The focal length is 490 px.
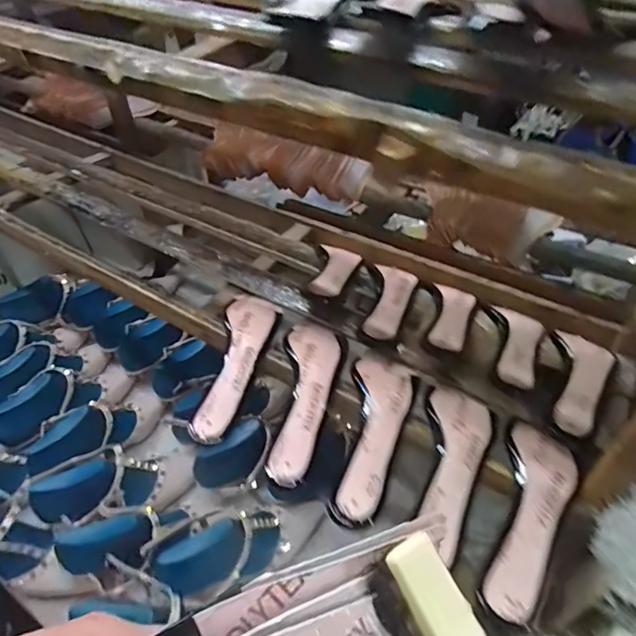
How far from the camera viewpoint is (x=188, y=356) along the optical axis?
0.82 metres

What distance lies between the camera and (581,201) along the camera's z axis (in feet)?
0.92

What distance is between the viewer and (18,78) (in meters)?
1.09

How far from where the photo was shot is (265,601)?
178 mm

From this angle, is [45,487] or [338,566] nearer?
[338,566]

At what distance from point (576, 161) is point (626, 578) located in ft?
1.14

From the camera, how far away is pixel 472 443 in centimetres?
47.4

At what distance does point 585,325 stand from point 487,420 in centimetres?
21.3

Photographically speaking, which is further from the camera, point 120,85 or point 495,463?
point 495,463

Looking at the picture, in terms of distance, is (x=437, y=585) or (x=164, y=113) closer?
(x=437, y=585)

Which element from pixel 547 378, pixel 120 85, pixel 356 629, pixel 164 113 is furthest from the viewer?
pixel 164 113

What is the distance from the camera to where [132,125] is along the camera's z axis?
94.6cm

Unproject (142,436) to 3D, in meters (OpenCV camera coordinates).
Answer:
(-0.301, 0.203, 0.835)

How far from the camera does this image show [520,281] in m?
0.65

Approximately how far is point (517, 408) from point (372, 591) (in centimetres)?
38.0

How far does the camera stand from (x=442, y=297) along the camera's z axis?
615mm

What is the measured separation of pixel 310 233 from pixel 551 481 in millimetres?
461

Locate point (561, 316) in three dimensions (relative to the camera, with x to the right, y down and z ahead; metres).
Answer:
(0.309, -0.001, 0.618)

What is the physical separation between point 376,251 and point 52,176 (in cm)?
56.9

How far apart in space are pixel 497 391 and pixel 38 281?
2.792 feet

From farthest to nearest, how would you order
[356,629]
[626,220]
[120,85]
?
[120,85], [626,220], [356,629]

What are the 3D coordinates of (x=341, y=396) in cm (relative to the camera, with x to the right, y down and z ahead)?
(2.5, 8.3, 51.5)

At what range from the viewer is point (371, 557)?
189 mm
